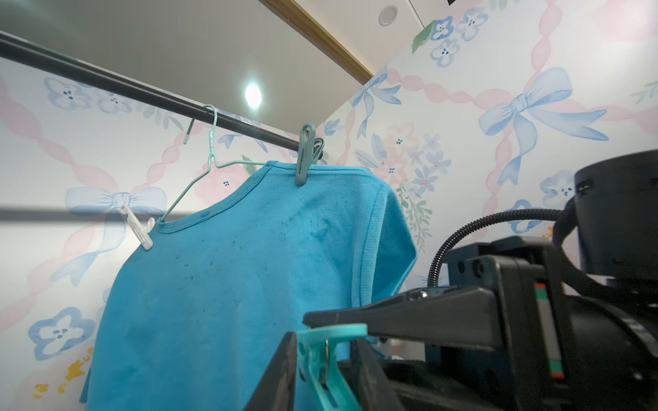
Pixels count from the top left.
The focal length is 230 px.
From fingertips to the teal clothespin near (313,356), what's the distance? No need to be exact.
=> Looks like 7 mm.
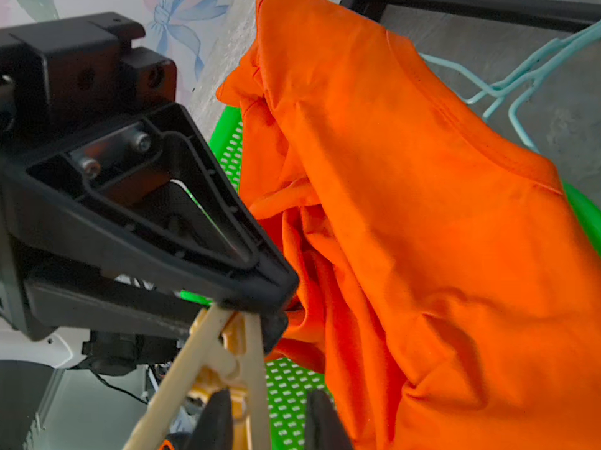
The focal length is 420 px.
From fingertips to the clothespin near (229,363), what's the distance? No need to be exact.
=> Looks like 18 mm.
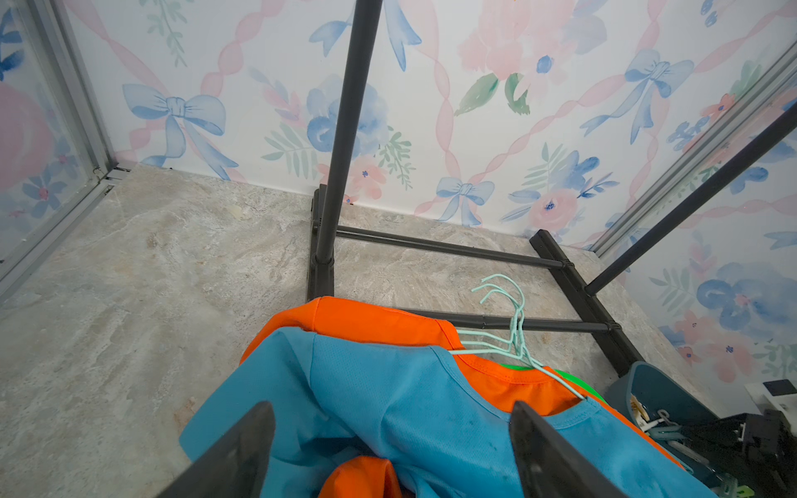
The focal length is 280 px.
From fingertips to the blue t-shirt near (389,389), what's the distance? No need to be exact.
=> Looks like 130 mm.
